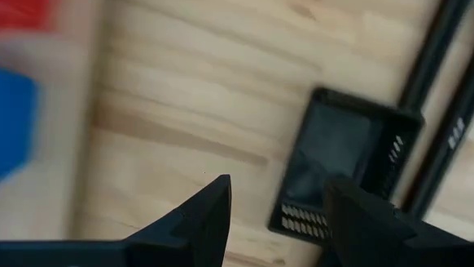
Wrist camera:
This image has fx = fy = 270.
### Which image half, left or right, should the arm drop a lid in so it is on the other side from the corner blue basket near <17, 91>?
right

### If this photo were printed and then turned round through a full circle, which side would the black basket near <374, 130> be on, right or left?
right

